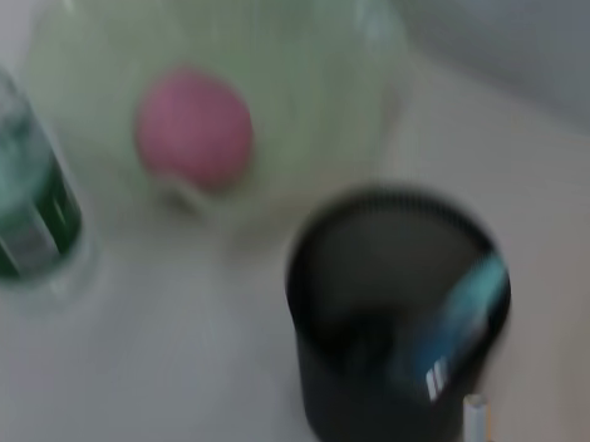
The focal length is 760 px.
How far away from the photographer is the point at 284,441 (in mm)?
362

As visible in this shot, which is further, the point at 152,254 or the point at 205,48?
the point at 205,48

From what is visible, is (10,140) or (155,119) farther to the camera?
(155,119)

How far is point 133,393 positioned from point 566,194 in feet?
0.842

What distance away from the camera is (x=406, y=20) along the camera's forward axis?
47.6 cm

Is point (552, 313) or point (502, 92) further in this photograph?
point (502, 92)

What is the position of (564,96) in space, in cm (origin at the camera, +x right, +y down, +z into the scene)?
(15.3, -7.1, 43.8)

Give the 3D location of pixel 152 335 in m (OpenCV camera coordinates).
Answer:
(-0.074, 0.060, 0.396)

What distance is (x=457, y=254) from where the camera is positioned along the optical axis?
30.6 centimetres

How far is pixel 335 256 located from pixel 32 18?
33.6cm

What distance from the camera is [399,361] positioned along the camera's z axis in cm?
27.8

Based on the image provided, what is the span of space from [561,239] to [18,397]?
11.53 inches

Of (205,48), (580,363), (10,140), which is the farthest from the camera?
(205,48)

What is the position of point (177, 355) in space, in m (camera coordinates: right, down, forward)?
(-0.060, 0.069, 0.389)

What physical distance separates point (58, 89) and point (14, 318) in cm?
13.0

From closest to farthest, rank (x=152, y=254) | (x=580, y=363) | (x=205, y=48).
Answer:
(x=580, y=363)
(x=152, y=254)
(x=205, y=48)

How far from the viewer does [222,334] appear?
394mm

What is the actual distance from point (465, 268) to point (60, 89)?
258mm

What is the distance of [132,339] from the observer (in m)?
0.395

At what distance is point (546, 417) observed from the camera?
1.187 feet

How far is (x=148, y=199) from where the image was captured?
442 millimetres

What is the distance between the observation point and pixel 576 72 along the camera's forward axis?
0.421 m

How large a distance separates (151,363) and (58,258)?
0.071 metres
